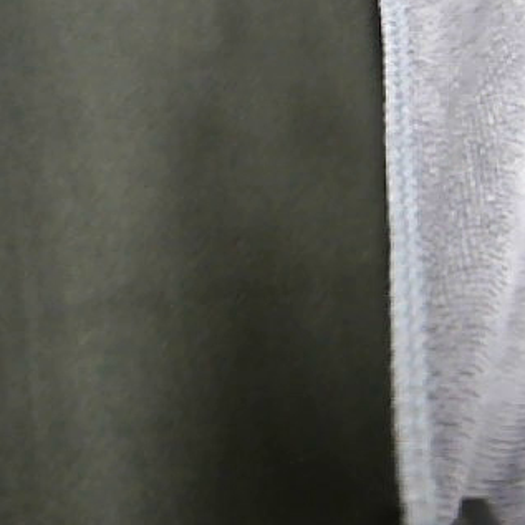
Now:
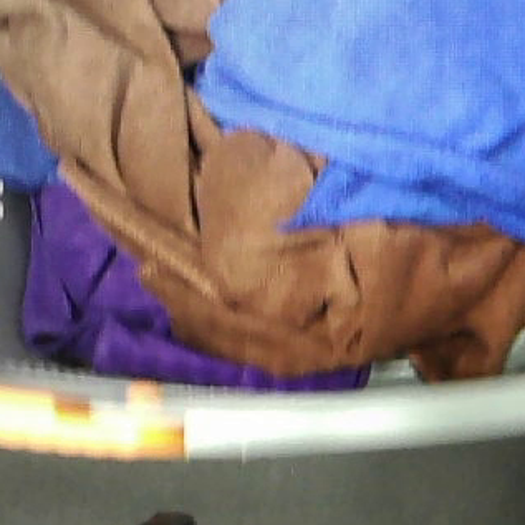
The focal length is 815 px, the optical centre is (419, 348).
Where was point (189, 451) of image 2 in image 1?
out of view
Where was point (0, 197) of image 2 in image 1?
out of view
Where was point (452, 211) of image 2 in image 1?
out of view
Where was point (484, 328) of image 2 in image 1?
out of view
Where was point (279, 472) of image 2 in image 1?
out of view
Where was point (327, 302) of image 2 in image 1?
out of view
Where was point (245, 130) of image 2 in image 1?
out of view
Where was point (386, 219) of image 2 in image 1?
out of view
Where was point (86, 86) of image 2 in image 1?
out of view
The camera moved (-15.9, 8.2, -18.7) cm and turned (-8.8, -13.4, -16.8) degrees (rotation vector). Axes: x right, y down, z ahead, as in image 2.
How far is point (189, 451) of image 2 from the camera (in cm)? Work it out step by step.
In image 1: out of view, so can't triangulate
Depth by eye ≈ 17.7 cm
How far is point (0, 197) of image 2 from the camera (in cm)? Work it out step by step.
In image 1: out of view, so can't triangulate
Depth by eye ≈ 34.3 cm
